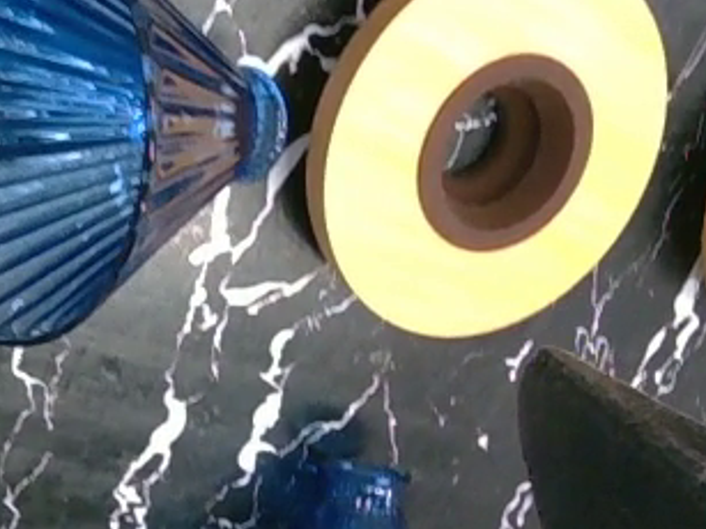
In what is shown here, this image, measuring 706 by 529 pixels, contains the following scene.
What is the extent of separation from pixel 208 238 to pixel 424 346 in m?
0.097

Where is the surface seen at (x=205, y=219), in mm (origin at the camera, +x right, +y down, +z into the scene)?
(-43, -13, 286)

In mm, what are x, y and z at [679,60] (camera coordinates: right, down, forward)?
(110, -70, 353)

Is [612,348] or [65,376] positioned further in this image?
[612,348]

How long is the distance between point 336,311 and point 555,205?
7.6cm

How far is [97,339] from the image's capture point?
28.5 cm

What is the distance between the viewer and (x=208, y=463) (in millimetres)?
325

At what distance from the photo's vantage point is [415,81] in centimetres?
27.0

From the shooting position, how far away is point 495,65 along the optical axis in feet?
0.921

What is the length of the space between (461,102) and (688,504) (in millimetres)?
195

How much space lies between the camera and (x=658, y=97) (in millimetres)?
317

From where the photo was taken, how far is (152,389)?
302 millimetres

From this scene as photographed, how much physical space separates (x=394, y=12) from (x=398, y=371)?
0.135m

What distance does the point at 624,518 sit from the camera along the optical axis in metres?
0.114

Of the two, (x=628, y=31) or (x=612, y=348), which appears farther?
(x=612, y=348)

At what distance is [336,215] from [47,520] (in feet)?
0.435

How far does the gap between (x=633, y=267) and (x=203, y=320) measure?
0.173 metres

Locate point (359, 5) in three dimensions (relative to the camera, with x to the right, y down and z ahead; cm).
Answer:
(0.1, -7.3, 28.2)

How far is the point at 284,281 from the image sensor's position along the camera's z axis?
0.309m

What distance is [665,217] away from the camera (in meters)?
0.383
